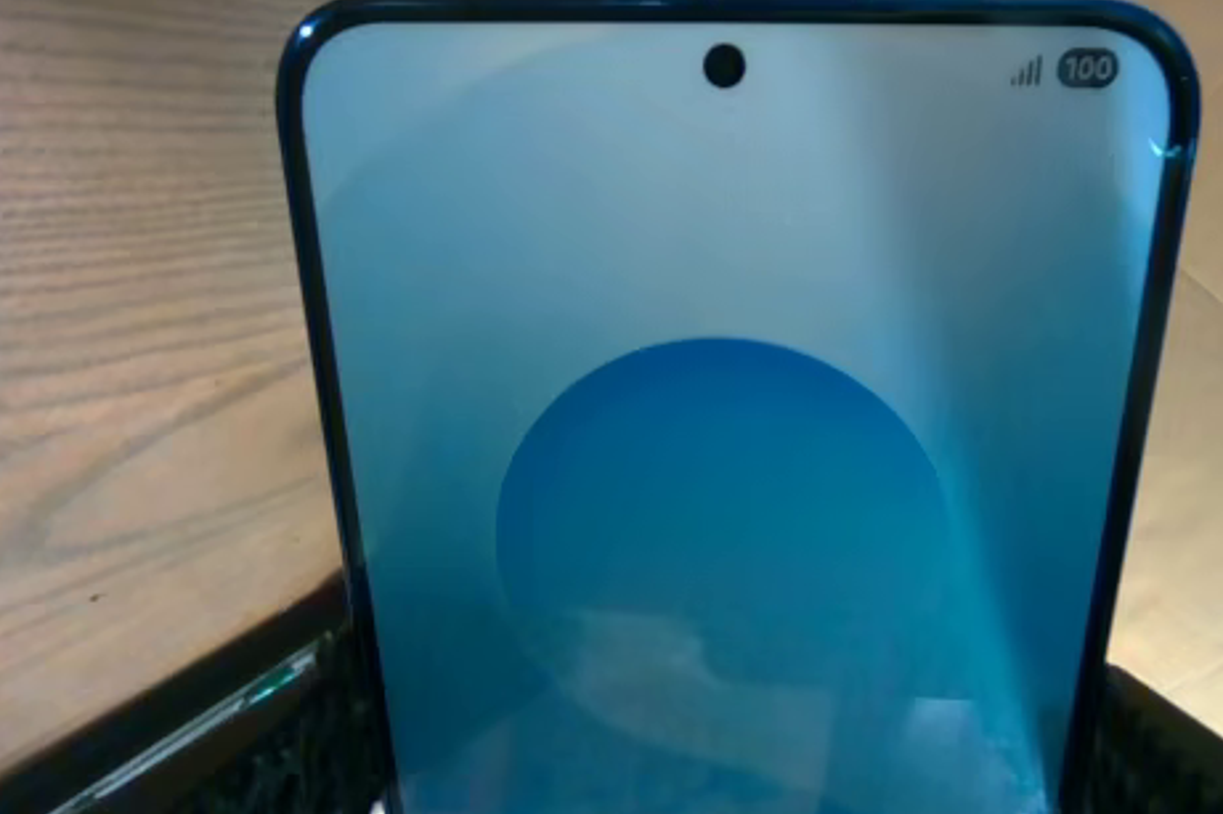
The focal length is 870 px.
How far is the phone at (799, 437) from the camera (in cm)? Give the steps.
Physical size ≈ 7.1 cm
Endpoints: (327, 437), (1142, 437)
Size in pixels = 1142 - 327 = 815 px
Distance = focal length · physical size / size in pixels = 870 · 7.1 / 815 = 7.6 cm
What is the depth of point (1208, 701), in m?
0.886
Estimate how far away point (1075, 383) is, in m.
0.073
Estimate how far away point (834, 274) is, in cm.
7.0
